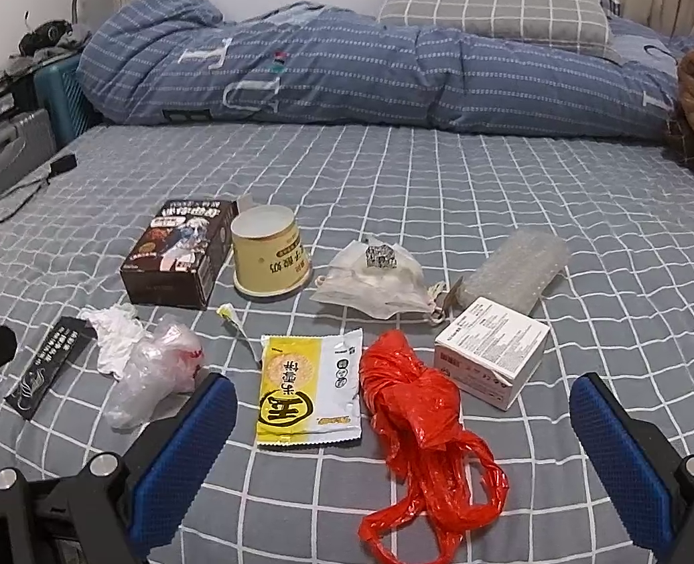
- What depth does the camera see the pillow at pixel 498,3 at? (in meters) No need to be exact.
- 0.83 m.
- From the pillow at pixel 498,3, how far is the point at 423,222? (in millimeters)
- Close to 759 mm.
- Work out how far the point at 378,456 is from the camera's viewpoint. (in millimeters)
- 261 mm.
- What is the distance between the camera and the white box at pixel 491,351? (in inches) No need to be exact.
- Roughly 11 in from the viewpoint.
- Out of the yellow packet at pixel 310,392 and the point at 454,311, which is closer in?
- The closer one is the yellow packet at pixel 310,392.
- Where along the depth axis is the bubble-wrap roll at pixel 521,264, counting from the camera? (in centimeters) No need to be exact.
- The camera is 38 cm from the bubble-wrap roll at pixel 521,264.
